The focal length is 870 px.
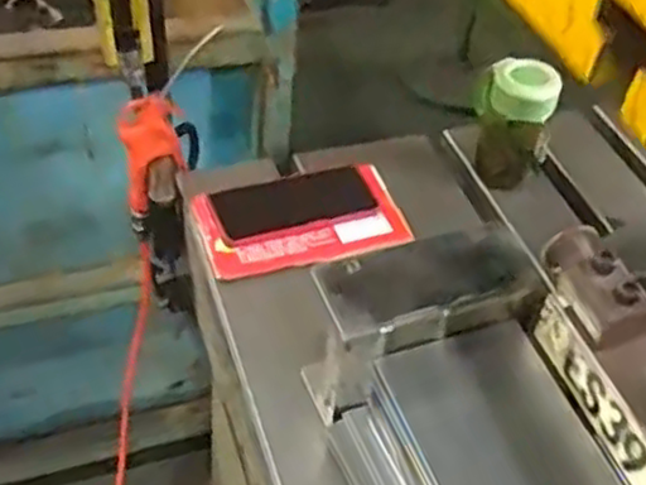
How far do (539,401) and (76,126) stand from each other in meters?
0.787

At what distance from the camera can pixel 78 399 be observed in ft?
5.222

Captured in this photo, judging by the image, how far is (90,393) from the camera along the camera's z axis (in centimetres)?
158.4

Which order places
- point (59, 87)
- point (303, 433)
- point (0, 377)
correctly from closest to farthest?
point (303, 433) → point (59, 87) → point (0, 377)

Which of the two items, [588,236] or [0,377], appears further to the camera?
[0,377]

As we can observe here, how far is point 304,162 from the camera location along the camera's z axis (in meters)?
0.948

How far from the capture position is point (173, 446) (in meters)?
1.848

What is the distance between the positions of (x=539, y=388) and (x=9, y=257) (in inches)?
36.59

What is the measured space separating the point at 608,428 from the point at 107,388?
116.0 cm

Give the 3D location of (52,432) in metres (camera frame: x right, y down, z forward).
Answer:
(-0.502, 0.352, 1.622)

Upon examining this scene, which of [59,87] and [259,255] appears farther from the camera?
[59,87]

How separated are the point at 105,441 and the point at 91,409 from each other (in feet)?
0.244

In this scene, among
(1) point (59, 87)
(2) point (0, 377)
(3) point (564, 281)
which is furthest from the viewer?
(2) point (0, 377)

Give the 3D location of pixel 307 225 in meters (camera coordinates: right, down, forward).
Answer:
(-0.016, -0.017, 0.863)

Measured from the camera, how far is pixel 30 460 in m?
1.622

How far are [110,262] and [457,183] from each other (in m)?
0.594

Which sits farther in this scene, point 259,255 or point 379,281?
point 259,255

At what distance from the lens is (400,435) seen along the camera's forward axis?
0.642 meters

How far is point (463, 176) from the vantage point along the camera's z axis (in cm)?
106.9

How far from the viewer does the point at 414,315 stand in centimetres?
63.5

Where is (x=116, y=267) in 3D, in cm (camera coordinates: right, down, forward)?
(-32.7, 3.9, 138.7)

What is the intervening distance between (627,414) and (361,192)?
37.8 cm

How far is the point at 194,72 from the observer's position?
3.936ft
